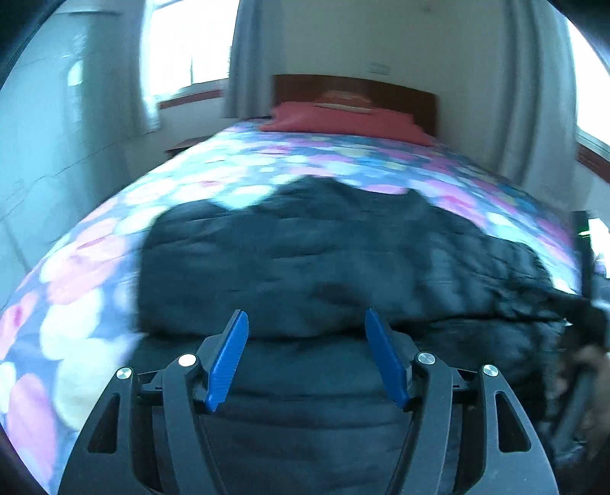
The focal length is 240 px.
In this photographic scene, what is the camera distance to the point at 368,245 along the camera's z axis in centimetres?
24.6

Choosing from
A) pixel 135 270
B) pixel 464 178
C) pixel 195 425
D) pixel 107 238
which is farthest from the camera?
pixel 464 178

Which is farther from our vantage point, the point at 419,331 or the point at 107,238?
the point at 107,238

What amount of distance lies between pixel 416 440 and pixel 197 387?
0.224ft

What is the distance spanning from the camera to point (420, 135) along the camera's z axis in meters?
1.123

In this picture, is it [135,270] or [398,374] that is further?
[135,270]

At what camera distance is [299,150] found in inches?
29.35

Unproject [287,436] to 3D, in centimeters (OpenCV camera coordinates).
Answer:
(-1.4, 12.1, 12.3)

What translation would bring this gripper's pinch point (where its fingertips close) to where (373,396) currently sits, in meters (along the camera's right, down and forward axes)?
(0.047, 0.066, 0.011)

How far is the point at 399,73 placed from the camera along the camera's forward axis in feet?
4.074

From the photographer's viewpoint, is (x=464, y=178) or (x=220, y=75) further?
(x=220, y=75)

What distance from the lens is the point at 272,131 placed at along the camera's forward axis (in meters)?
1.151

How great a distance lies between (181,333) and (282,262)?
0.117 m

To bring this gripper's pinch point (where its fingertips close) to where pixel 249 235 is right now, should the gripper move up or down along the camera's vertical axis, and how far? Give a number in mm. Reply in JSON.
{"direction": "up", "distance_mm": 57}

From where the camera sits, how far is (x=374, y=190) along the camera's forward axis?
475mm

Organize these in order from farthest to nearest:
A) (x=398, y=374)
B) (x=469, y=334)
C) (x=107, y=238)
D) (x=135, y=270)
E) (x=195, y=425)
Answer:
(x=107, y=238), (x=135, y=270), (x=469, y=334), (x=398, y=374), (x=195, y=425)

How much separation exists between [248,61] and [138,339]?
1.713 meters

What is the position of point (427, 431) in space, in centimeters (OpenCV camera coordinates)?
(3.1, 4.5, 4.2)

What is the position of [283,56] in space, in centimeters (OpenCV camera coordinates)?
(-18.1, -143.6, 123.2)

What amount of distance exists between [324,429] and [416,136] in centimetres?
140.8

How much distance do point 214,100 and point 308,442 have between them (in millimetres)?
1983

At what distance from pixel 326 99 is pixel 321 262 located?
131.7 centimetres

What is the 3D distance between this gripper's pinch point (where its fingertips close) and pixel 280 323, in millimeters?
63

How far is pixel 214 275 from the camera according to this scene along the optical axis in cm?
20.8

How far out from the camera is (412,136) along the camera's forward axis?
1103mm

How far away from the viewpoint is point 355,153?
74.3cm

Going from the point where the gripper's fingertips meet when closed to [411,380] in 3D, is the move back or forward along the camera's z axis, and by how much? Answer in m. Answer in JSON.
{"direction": "back", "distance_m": 0.064}
